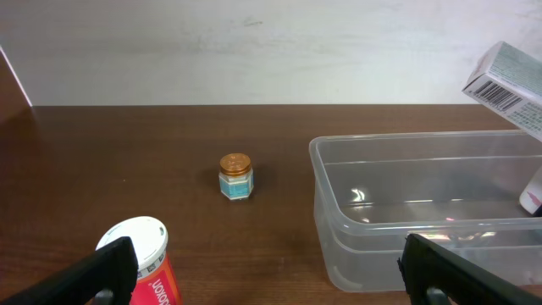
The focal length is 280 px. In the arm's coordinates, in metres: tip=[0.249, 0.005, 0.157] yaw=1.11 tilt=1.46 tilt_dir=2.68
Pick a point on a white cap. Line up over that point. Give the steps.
White cap: pixel (144, 228)
Where the gripper would land: below the picture
Offset right in the picture ≈ -0.075 m
Offset up in the picture ≈ 0.051 m
Picture right, in the arm's axes = (cos(yaw), sin(yaw)) = (cos(1.11), sin(1.11)) = (0.445, 0.896)
Picture up, in the arm's axes = (-sin(yaw), cos(yaw)) = (-0.896, 0.445)
Move = offset right × picture right + offset up × picture up = -0.075 × (0.445, 0.896) + 0.051 × (-0.896, 0.445) = (-0.079, -0.045) m
Target = tip + move = (0.249, 0.005) + (-0.079, -0.045) = (0.170, -0.040) m
Distance to move = √((-0.079)² + (-0.045)²) = 0.091 m
Already lined up (within 0.02 m)? 0.091 ≥ 0.02, so no
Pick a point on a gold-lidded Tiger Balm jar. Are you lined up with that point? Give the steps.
Gold-lidded Tiger Balm jar: pixel (235, 176)
Where the gripper would land: below the picture
Offset right in the picture ≈ -0.043 m
Offset up in the picture ≈ 0.209 m
Picture right, in the arm's axes = (cos(yaw), sin(yaw)) = (cos(1.11), sin(1.11)) = (0.445, 0.896)
Picture up, in the arm's axes = (-sin(yaw), cos(yaw)) = (-0.896, 0.445)
Move = offset right × picture right + offset up × picture up = -0.043 × (0.445, 0.896) + 0.209 × (-0.896, 0.445) = (-0.206, 0.054) m
Target = tip + move = (0.249, 0.005) + (-0.206, 0.054) = (0.043, 0.059) m
Distance to move = √((-0.206)² + 0.054²) = 0.213 m
Lined up (within 0.02 m)? 0.213 ≥ 0.02, so no
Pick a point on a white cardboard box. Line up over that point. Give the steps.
White cardboard box: pixel (505, 80)
Where the gripper would land: below the picture
Offset right in the picture ≈ 0.168 m
Offset up in the picture ≈ 0.131 m
Picture right, in the arm's axes = (cos(yaw), sin(yaw)) = (cos(1.11), sin(1.11)) = (0.445, 0.896)
Picture up, in the arm's axes = (-sin(yaw), cos(yaw)) = (-0.896, 0.445)
Move = offset right × picture right + offset up × picture up = 0.168 × (0.445, 0.896) + 0.131 × (-0.896, 0.445) = (-0.043, 0.209) m
Target = tip + move = (0.249, 0.005) + (-0.043, 0.209) = (0.206, 0.214) m
Distance to move = √((-0.043)² + 0.209²) = 0.213 m
Already lined up (within 0.02 m)? 0.213 ≥ 0.02, so no
